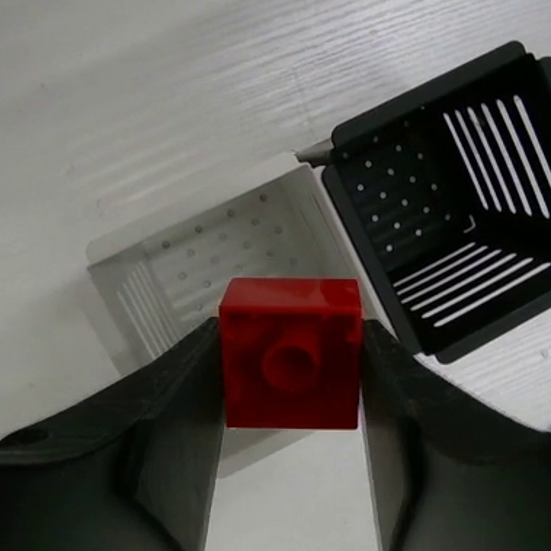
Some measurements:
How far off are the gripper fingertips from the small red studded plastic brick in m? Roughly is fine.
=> 0.02 m
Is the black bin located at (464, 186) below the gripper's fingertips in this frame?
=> nope
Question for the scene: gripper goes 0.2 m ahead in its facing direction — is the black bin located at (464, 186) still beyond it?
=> nope
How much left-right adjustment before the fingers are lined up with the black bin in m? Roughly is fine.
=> right: 0.08 m
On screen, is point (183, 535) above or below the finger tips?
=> below
